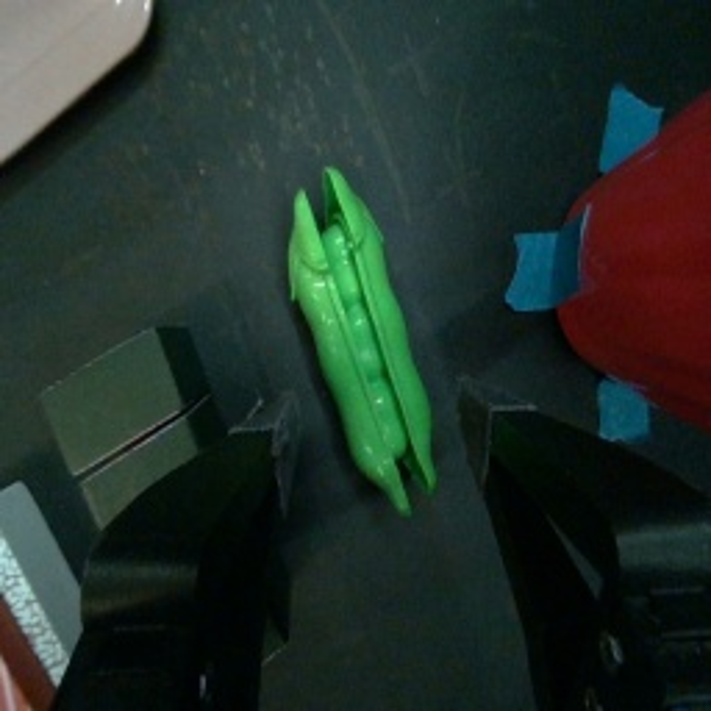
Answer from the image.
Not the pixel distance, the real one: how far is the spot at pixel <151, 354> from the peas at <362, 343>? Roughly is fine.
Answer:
6 cm.
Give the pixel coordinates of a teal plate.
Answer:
Teal plate not found.
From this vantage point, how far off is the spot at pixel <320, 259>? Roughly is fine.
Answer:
14 cm.
